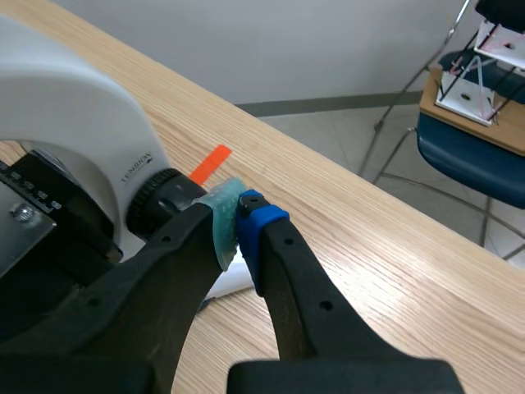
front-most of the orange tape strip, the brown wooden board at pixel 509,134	orange tape strip
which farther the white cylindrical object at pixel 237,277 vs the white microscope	white cylindrical object
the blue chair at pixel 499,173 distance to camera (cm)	85.9
